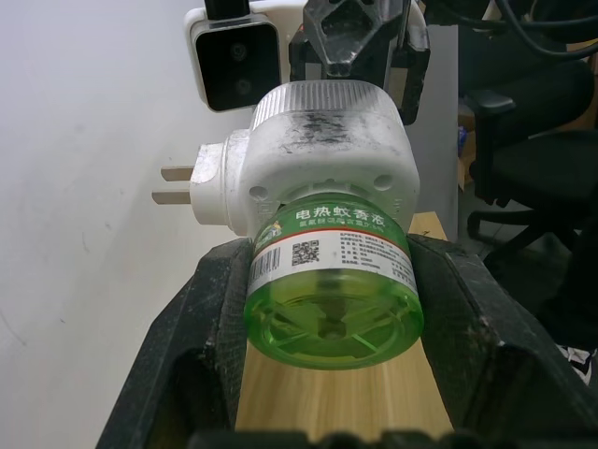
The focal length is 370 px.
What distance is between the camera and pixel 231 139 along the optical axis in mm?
114

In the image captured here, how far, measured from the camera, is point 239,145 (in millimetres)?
112

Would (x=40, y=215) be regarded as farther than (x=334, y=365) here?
Yes

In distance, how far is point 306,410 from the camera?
0.925 ft

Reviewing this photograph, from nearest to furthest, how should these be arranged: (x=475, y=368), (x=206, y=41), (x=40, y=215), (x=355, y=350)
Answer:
1. (x=475, y=368)
2. (x=355, y=350)
3. (x=206, y=41)
4. (x=40, y=215)

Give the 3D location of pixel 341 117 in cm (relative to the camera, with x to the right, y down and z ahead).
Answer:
(1.2, -2.8, 9.7)

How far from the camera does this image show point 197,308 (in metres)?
0.066

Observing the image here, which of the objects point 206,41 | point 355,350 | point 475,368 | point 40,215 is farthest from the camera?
point 40,215

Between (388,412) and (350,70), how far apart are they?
0.248 metres

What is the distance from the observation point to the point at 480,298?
6.5 cm

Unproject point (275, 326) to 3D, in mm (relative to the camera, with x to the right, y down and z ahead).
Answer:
(-4, 22, 77)

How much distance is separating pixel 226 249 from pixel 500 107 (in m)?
0.910

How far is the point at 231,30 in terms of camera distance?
0.538 feet

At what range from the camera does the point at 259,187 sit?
0.098 m

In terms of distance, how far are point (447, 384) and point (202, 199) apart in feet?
0.258

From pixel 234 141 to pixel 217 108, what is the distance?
3.06 inches

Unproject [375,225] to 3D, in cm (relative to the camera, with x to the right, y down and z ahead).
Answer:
(1.7, 0.0, 8.0)

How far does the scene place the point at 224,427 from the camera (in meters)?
0.066

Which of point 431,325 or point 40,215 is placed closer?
point 431,325

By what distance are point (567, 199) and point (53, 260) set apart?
1041 mm

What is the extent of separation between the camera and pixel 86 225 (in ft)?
1.110

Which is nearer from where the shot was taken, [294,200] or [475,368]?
[475,368]

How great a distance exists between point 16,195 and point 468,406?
1.065ft
